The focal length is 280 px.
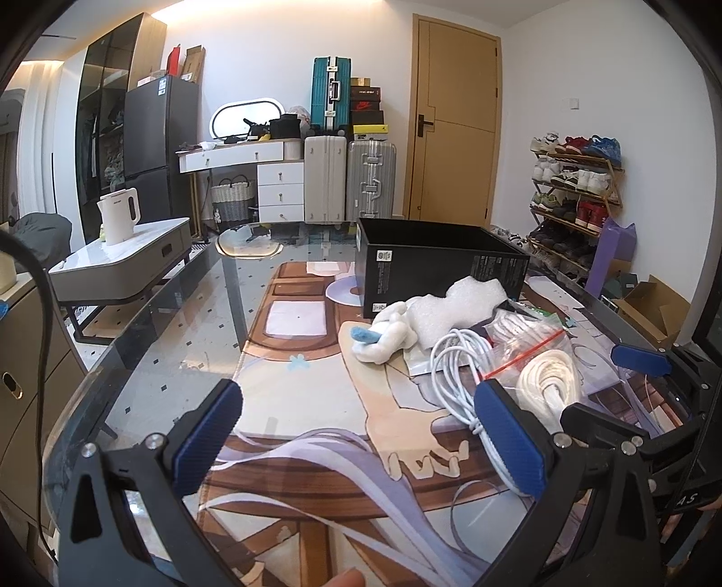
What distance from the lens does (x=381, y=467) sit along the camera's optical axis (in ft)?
0.440

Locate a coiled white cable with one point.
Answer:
(456, 366)

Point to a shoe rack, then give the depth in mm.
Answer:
(573, 190), 1180 mm

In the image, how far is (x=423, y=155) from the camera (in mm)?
2228

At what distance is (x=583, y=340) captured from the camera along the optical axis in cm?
24.4

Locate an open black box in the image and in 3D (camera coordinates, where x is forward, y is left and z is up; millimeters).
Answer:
(433, 271), at (251, -69, 27)

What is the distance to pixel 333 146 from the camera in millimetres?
1717

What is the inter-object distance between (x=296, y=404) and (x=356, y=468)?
0.061 metres

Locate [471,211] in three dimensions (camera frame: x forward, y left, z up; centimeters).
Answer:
(253.1, -112.8, 88.8)

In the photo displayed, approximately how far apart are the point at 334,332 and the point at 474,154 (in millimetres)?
2698

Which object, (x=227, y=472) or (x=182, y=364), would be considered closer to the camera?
(x=227, y=472)

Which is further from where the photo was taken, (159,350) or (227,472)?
(159,350)

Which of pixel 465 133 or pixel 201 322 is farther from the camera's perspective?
pixel 465 133

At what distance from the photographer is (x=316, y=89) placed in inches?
60.02

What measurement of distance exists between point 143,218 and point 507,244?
2529 mm

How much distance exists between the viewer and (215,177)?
2054 millimetres

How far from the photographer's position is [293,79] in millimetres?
1745

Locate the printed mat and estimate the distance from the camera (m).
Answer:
(316, 407), 0.172 m

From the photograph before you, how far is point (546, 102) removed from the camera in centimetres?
140.6

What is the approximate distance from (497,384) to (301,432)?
0.380 feet

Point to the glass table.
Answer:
(149, 375)

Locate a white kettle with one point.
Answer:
(118,216)

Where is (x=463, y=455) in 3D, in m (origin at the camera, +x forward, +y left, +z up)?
(0.140, -0.062, -0.093)
